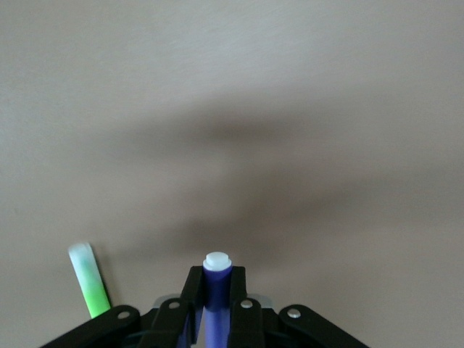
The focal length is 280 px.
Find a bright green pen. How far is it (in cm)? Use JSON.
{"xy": [90, 289], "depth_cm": 20.8}
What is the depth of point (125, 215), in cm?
19.8
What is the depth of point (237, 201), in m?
0.196
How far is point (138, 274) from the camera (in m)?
0.208
